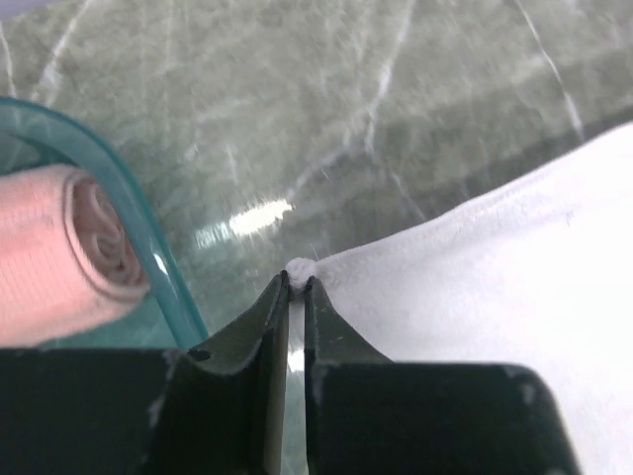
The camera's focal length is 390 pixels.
nearer of the spot at pixel [283, 263] and the spot at pixel [113, 175]	The spot at pixel [113, 175]
the spot at pixel [121, 163]/the spot at pixel [374, 154] closer to camera	The spot at pixel [121, 163]
the spot at pixel [497, 115] or the spot at pixel [98, 226] nearer camera	The spot at pixel [98, 226]
spatial distance the spot at pixel [113, 175] to the spot at pixel [283, 263]	0.13 metres
